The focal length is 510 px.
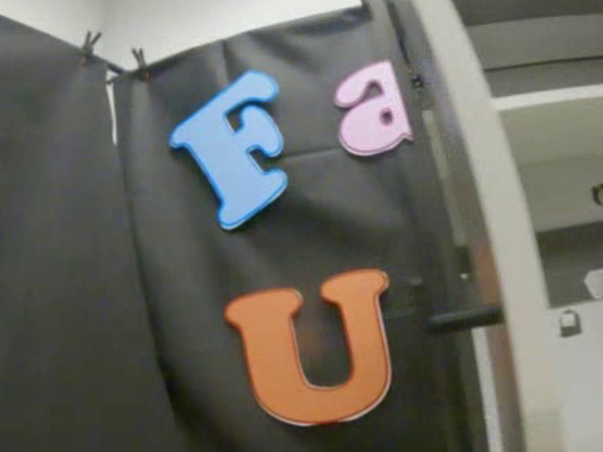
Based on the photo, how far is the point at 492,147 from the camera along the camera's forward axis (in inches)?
6.56

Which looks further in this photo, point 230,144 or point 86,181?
point 230,144

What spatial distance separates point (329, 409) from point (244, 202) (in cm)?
49.9

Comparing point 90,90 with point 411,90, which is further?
point 90,90

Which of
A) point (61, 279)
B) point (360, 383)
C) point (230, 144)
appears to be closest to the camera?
point (61, 279)

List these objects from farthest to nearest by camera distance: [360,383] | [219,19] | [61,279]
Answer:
1. [219,19]
2. [360,383]
3. [61,279]

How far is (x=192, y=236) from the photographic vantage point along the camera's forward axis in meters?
1.007

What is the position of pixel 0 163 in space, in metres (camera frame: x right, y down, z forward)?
(-0.492, -0.136, 0.706)

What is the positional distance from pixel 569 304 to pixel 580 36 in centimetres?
41.7

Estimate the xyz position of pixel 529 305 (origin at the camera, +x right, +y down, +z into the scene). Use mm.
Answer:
(78, 29, 155)

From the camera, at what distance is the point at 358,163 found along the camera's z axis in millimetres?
959

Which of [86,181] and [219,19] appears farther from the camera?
[219,19]

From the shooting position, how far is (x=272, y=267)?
3.180 feet

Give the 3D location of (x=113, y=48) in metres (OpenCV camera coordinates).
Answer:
(-0.641, -0.718, 1.537)

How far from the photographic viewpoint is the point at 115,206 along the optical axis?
94.4 centimetres

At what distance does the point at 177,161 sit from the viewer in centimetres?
105.0

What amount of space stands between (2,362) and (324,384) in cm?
58.8

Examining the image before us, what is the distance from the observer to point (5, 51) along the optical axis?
29.57 inches

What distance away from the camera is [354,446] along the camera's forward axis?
0.864m

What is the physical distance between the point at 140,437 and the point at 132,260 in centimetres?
38.7

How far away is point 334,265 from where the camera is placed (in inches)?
37.06

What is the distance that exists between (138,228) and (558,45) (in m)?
0.841

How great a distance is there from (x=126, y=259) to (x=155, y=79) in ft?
1.632
